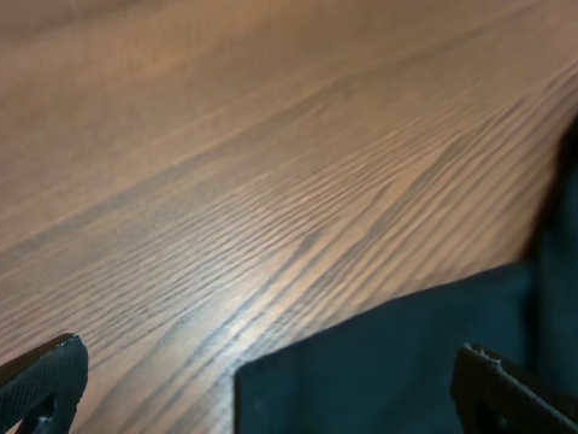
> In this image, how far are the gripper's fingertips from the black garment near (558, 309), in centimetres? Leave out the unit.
23.7
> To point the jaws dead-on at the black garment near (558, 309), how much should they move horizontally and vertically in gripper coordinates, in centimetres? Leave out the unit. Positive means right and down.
[18.1, 8.7]
